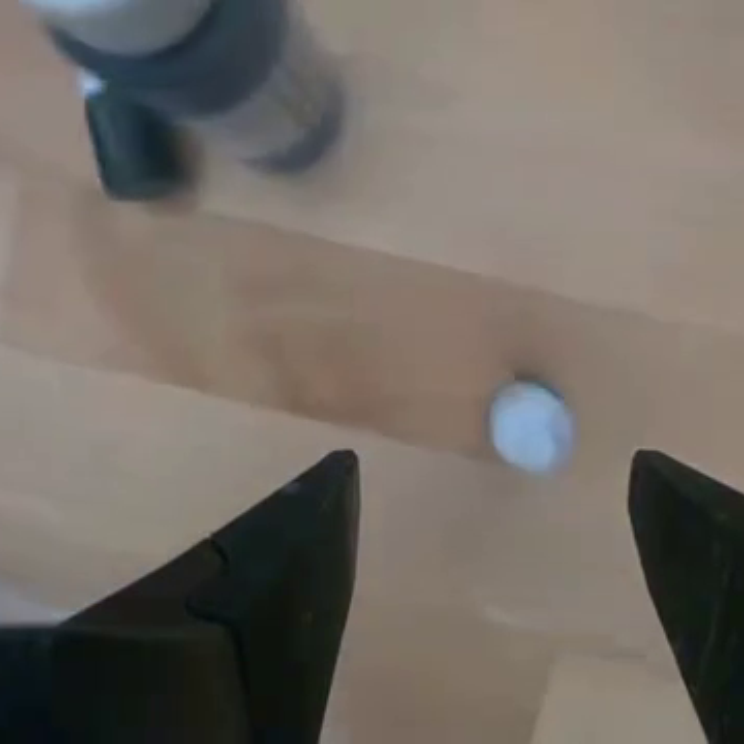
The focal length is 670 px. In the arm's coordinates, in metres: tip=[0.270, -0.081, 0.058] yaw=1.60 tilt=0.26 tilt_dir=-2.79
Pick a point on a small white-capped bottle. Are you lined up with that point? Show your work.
Small white-capped bottle: at (530, 426)
Spot straight below the gripper: (509, 426)
Offset right in the image ~ 0.005 m
Offset up in the image ~ 0.000 m
Image right, in the arm's axes = (cos(yaw), sin(yaw)) = (cos(1.60), sin(1.60)) = (-0.029, 1.000)
Image up, in the arm's axes = (-sin(yaw), cos(yaw)) = (-1.000, -0.029)
Move = offset right * image right + offset up * image up = 0.005 * (-0.029, 1.000) + 0.000 * (-1.000, -0.029) = (0.000, 0.005) m
New position = tip + move = (0.270, -0.081) + (0.000, 0.005) = (0.270, -0.076) m
Distance to move = sqrt(0.000**2 + 0.005**2) = 0.005 m
Lined up (within 0.02 m)? 0.005 < 0.02, so yes
